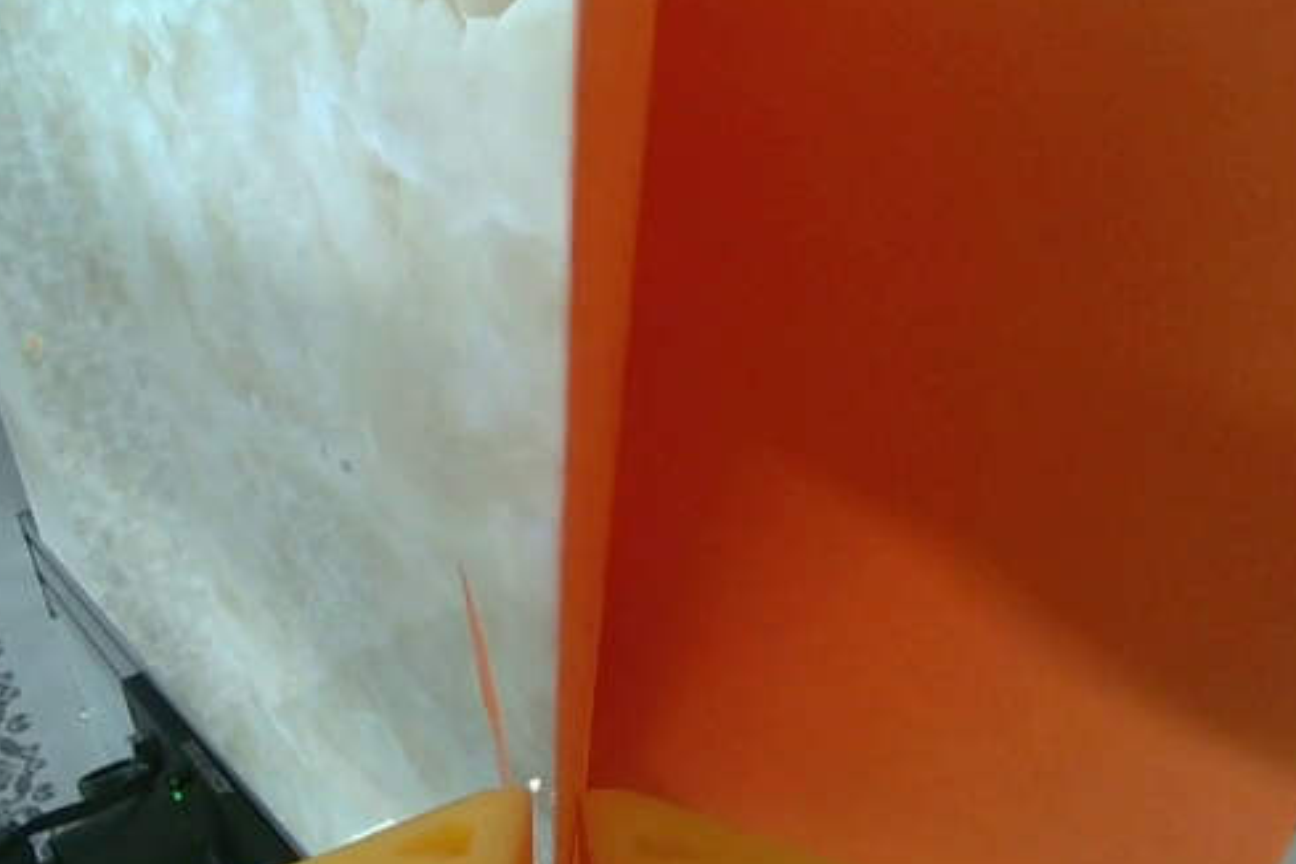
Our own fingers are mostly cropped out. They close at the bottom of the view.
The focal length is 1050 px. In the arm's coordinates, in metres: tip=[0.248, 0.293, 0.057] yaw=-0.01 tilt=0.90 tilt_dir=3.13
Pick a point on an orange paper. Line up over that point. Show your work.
Orange paper: pixel (1003, 602)
Spot straight below the gripper: (858, 650)
Gap right in the picture ≈ 0.013 m
Gap up in the picture ≈ 0.012 m
Picture right, in the arm's axes = (cos(yaw), sin(yaw)) = (cos(-0.01), sin(-0.01)) = (1.000, -0.010)
Picture up, in the arm's axes = (-sin(yaw), cos(yaw)) = (0.010, 1.000)
Move = gap right × picture right + gap up × picture up = 0.013 × (1.000, -0.010) + 0.012 × (0.010, 1.000) = (0.013, 0.012) m
New position = tip + move = (0.248, 0.293) + (0.013, 0.012) = (0.261, 0.305) m
Distance to move = √(0.013² + 0.012²) = 0.018 m
Already lined up (within 0.02 m)? 0.018 < 0.02, so yes
